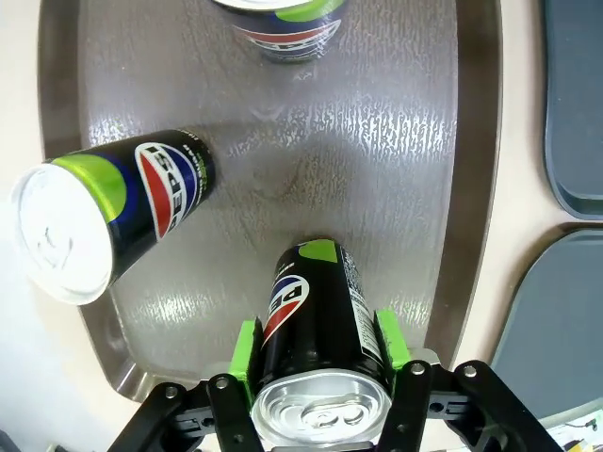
Input: Depth reading at the spot at pixel (441, 404) in mm? Just the number.
Output: 98
Input: Find the depth of the brown tray at pixel (395, 169). Give it in mm. Just the number.
Output: 202
Input: Camera distance of the spot at pixel (411, 17) in mm? Just the number.
Output: 167
Input: The spot at pixel (68, 284) is how far from the camera in mm? Just the number.
Output: 104
Input: Please determine whether the spot at pixel (530, 231) is closer to the camera than the spot at pixel (73, 56).
Output: No.
